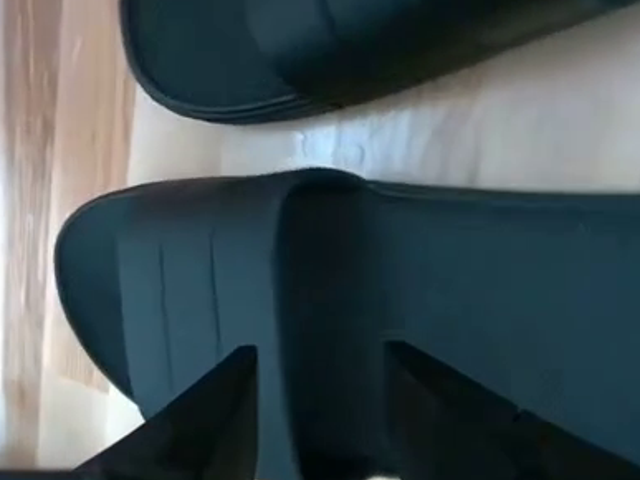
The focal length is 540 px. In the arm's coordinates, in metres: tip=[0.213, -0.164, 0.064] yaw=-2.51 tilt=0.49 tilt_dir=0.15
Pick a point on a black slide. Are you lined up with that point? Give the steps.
Black slide: at (285, 57)
Going straight down, the gripper lands at: (393, 313)
Error right in the picture ~ -0.025 m
Error up in the picture ~ 0.073 m
Picture right, in the arm's axes = (cos(yaw), sin(yaw)) = (cos(-2.51), sin(-2.51)) = (-0.807, -0.590)
Picture up, in the arm's axes = (-sin(yaw), cos(yaw)) = (0.590, -0.807)
Move = error right * picture right + error up * picture up = -0.025 * (-0.807, -0.590) + 0.073 * (0.590, -0.807) = (0.063, -0.044) m
New position = tip + move = (0.213, -0.164) + (0.063, -0.044) = (0.276, -0.208) m
Distance to move = sqrt(0.063**2 + (-0.044)**2) = 0.077 m
Lined up (within 0.02 m)? 0.077 >= 0.02, so no
